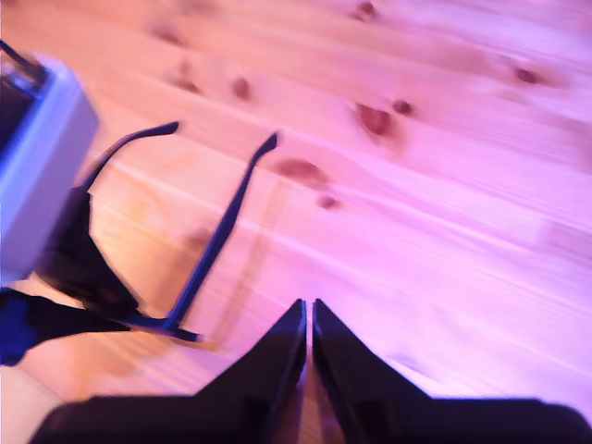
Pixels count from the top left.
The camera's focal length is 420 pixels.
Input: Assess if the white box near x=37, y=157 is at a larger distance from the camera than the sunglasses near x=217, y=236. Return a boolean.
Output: False
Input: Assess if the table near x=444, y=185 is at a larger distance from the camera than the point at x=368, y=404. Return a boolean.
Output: True
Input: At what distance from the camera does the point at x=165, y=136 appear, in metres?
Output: 0.388 metres
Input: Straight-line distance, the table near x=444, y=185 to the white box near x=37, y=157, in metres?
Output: 0.277 metres
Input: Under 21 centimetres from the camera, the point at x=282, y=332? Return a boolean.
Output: True
